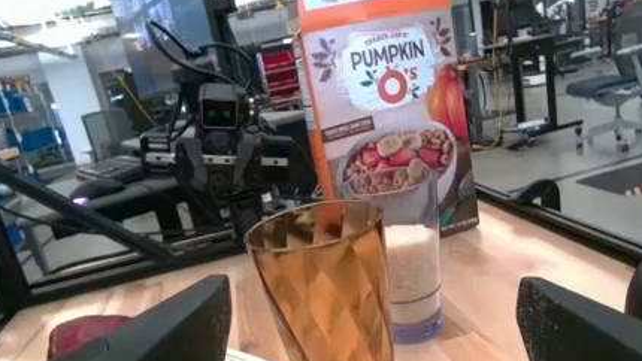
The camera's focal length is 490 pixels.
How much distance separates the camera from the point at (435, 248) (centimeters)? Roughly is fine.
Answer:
Roughly 41 cm from the viewpoint.
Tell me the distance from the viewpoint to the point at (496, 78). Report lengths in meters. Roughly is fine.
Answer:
5.31 m, roughly.
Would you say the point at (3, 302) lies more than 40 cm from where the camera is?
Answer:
yes
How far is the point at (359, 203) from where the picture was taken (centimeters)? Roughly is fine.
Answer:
Somewhere near 34 cm.
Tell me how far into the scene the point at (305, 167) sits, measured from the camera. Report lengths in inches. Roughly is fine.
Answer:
Around 25 in.
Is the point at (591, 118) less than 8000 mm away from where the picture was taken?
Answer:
yes
